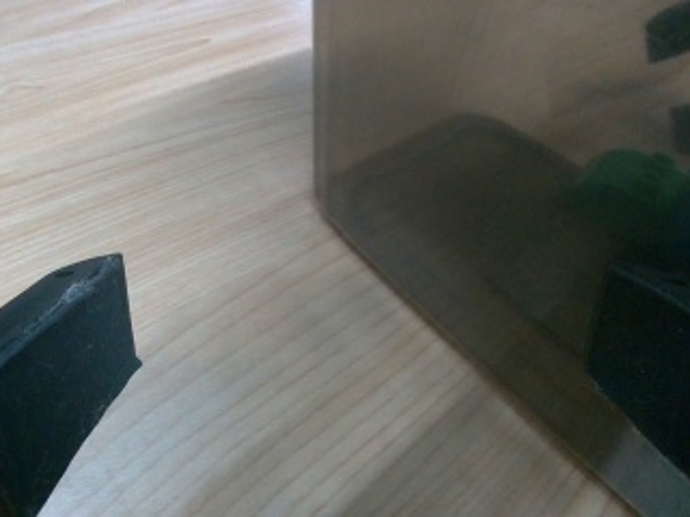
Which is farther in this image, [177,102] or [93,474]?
[177,102]

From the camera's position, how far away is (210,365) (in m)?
0.14

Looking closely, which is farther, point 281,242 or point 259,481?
point 281,242

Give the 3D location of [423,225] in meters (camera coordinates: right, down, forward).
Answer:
(0.024, -0.010, 0.145)

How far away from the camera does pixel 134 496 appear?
11.6cm

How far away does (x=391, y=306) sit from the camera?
16.5 centimetres

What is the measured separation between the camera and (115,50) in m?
0.24

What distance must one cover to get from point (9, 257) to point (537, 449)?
18.3cm

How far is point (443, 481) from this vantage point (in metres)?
0.13

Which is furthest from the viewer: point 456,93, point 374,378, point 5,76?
point 5,76

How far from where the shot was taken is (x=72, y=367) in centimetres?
7.0

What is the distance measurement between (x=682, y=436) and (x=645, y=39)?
0.216ft

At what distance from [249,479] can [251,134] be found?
0.15m

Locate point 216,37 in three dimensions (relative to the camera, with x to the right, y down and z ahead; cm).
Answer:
(-7.4, -12.8, 26.5)

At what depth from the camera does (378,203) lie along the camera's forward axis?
0.16 metres

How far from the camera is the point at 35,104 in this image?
20.8cm
